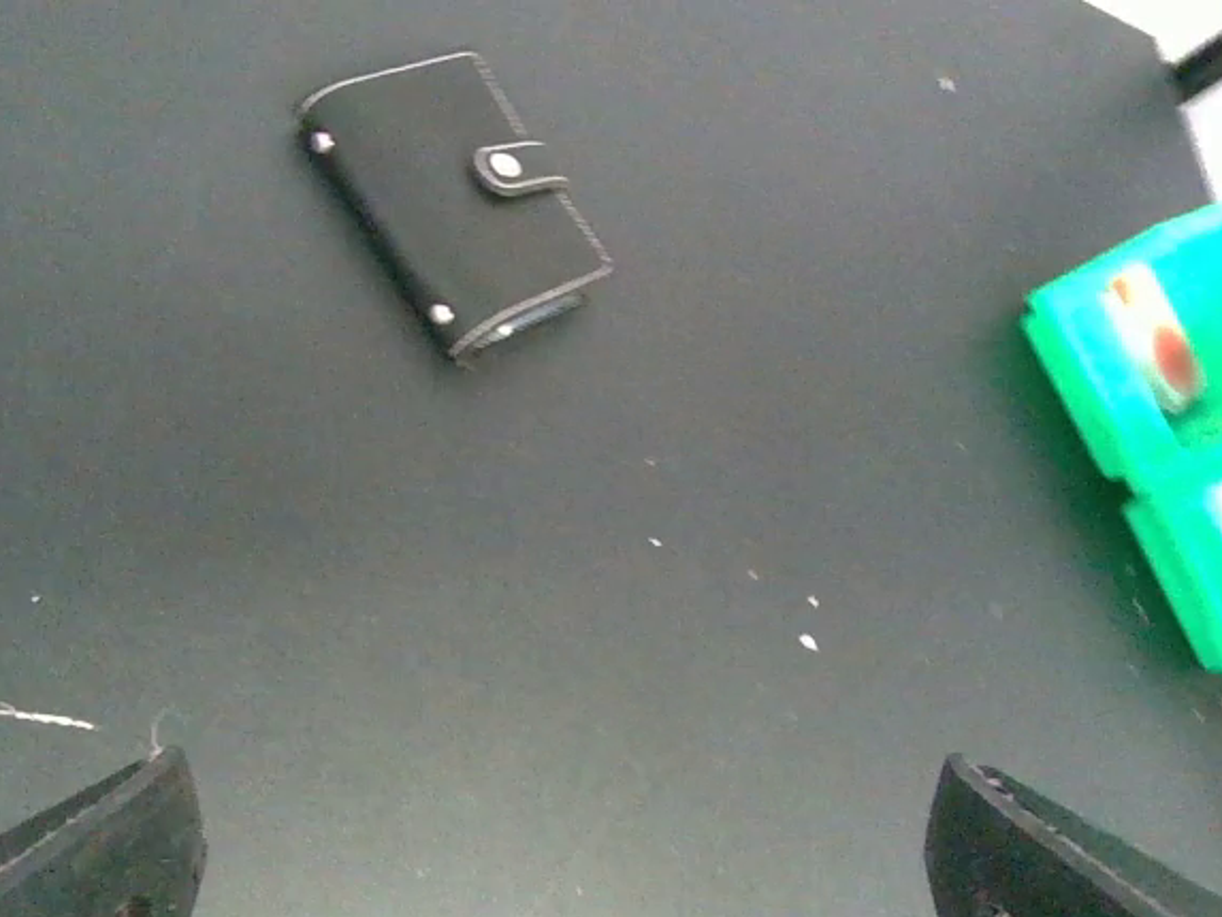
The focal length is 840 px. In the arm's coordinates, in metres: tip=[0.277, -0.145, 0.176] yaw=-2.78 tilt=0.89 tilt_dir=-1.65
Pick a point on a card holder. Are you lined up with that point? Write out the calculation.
Card holder: pixel (461, 201)
Where the gripper would land if it went straight down: (289, 805)
Offset right in the picture: about 0.033 m
Offset up in the picture: about 0.205 m
Picture right, in the arm's axes = (cos(yaw), sin(yaw)) = (cos(-2.78), sin(-2.78)) = (-0.935, -0.354)
Picture up, in the arm's axes = (-sin(yaw), cos(yaw)) = (0.354, -0.935)
Move = offset right * picture right + offset up * picture up = 0.033 * (-0.935, -0.354) + 0.205 * (0.354, -0.935) = (0.042, -0.203) m
New position = tip + move = (0.277, -0.145) + (0.042, -0.203) = (0.319, -0.348) m
Distance to move = sqrt(0.042^2 + (-0.203)^2) = 0.207 m
Lined up (within 0.02 m)? 0.207 >= 0.02, so no
